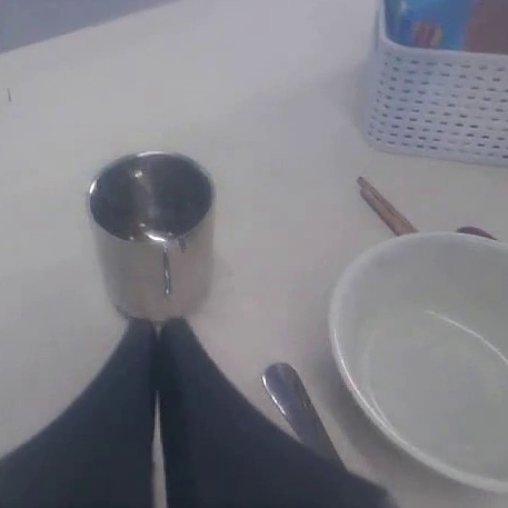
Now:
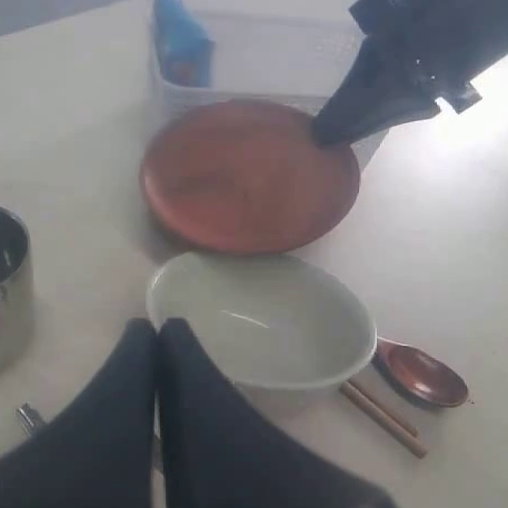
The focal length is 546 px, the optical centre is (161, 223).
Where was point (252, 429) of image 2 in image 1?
on the gripper
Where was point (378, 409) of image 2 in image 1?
out of view
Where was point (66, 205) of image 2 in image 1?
[260, 163]
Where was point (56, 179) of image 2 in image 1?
[253, 135]
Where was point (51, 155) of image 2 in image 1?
[252, 109]
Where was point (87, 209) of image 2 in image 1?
[282, 170]
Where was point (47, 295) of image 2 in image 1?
[228, 254]
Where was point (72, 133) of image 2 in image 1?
[278, 88]
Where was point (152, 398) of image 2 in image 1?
on the gripper
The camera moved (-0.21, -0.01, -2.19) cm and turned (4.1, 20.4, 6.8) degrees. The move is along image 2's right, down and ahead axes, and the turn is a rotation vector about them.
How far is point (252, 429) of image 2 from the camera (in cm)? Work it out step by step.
Same point in image 1: it moves with the camera, so can't triangulate
Depth by eye ≈ 7.1 cm
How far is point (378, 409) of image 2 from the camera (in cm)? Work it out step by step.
Same point in image 1: out of view, so can't triangulate
Depth by eye ≈ 33.5 cm
